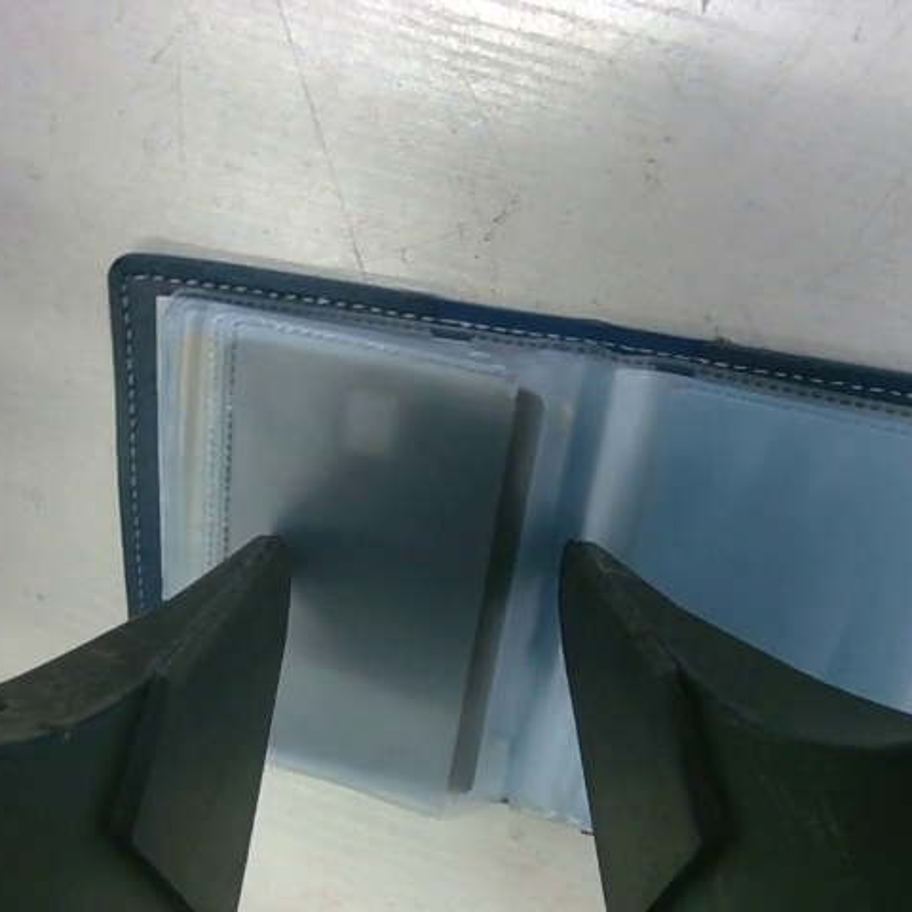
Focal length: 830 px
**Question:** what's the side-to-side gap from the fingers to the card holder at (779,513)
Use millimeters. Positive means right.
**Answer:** +58

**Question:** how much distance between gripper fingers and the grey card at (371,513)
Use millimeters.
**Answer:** 12

